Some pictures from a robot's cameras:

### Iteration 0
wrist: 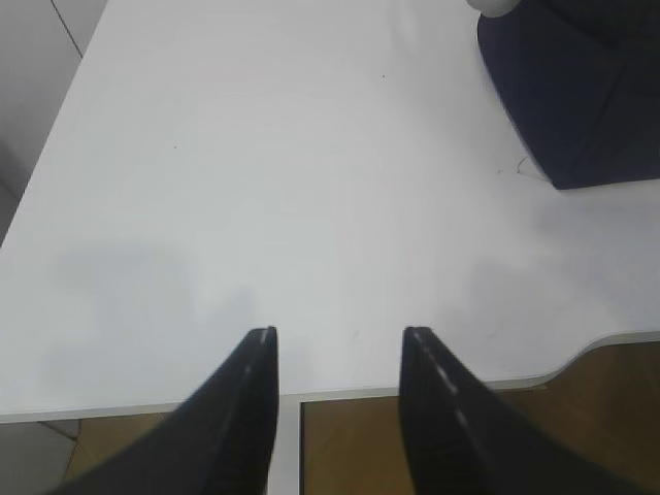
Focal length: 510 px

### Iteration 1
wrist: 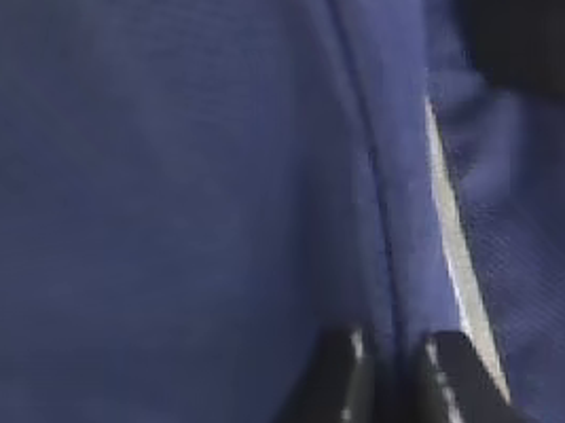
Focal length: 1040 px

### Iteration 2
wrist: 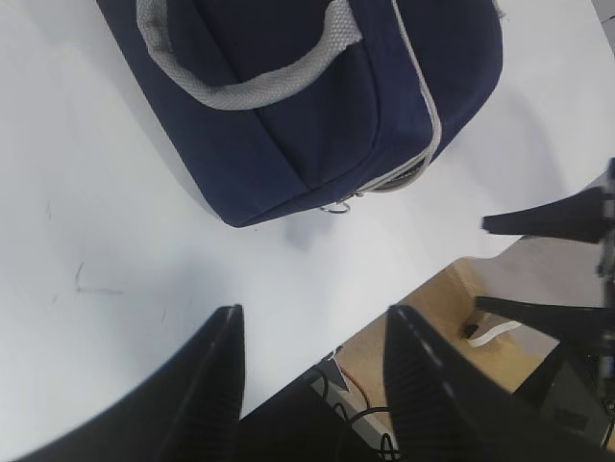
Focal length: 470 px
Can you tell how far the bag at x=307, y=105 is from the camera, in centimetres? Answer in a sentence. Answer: As far as I can tell, the bag at x=307, y=105 is 22 centimeters from the camera.
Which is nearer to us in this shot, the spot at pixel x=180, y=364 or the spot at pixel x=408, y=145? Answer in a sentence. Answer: In the depth comparison of the spot at pixel x=180, y=364 and the spot at pixel x=408, y=145, the closer one is the spot at pixel x=180, y=364.
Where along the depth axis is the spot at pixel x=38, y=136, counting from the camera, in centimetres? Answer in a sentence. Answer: Seen from the camera, the spot at pixel x=38, y=136 lies at a depth of 34 centimeters.
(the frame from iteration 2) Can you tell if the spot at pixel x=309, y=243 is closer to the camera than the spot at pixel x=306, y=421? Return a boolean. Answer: True
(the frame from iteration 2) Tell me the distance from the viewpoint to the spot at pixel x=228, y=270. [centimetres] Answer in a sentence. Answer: The image puts the spot at pixel x=228, y=270 at a depth of 39 centimeters.
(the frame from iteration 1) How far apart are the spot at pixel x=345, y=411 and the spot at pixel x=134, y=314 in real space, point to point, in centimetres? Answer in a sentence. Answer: The estimated distance from the spot at pixel x=134, y=314 to the spot at pixel x=345, y=411 is 4 centimeters.
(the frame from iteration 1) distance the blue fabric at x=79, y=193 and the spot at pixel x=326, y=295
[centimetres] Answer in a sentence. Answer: In the real scene, the blue fabric at x=79, y=193 and the spot at pixel x=326, y=295 are separated by 3 centimeters, point to point.
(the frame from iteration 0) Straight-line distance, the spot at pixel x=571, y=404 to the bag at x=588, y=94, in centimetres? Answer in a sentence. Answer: The bag at x=588, y=94 lies at a distance from the spot at pixel x=571, y=404 of about 100 centimeters.
